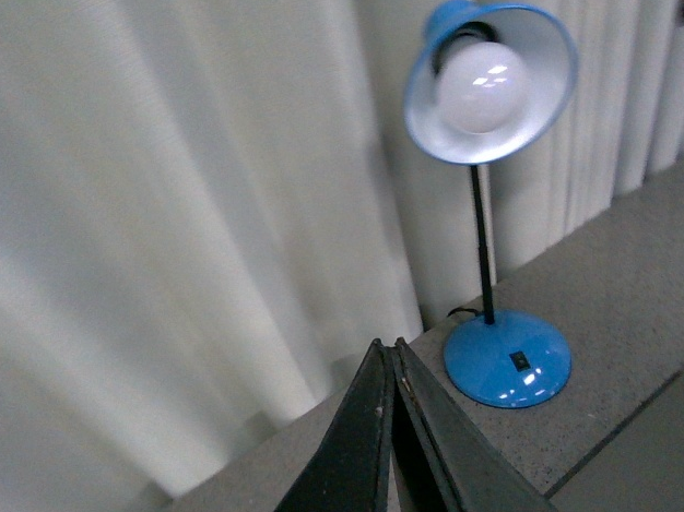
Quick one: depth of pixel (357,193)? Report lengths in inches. around 17.3 in
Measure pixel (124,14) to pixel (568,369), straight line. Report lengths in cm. around 51.4 cm
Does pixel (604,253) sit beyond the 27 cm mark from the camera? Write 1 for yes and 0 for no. 1
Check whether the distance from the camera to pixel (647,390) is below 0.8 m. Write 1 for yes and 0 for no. 1
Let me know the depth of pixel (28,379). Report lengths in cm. around 36.9 cm
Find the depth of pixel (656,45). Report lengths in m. around 0.578 m
